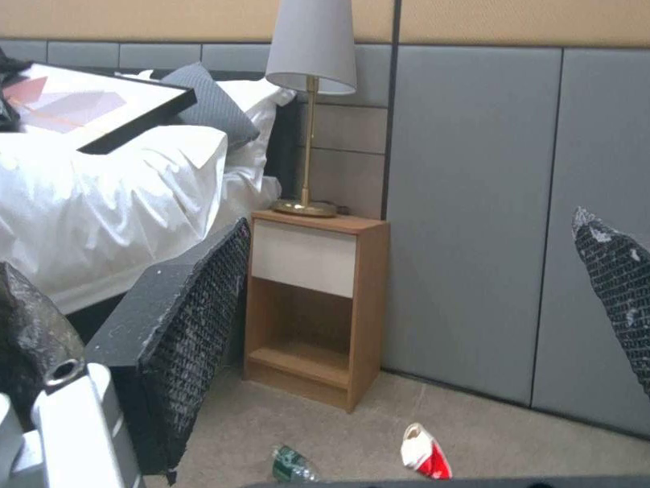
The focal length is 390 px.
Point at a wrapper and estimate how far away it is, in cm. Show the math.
Position in the image: (425, 451)
Edges: (411, 469), (438, 443)
Apparent size = √((438 − 411)² + (469 − 443)²) = 37 px
True size ≈ 9.8 cm
Depth = focal length × true size ÷ apparent size = 390 × 9.8 ÷ 37 = 103.3 cm
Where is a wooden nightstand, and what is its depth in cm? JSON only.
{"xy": [318, 303], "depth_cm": 139.8}
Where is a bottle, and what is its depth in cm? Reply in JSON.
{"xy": [291, 463], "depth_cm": 87.4}
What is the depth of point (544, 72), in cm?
122.7
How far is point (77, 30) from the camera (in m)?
1.851
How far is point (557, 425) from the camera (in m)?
1.188
